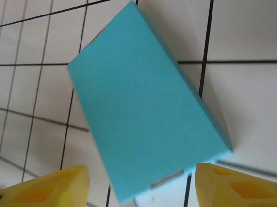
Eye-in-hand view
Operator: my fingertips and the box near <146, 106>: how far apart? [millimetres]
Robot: Right now, the box near <146, 106> is 114 millimetres from the gripper tips.
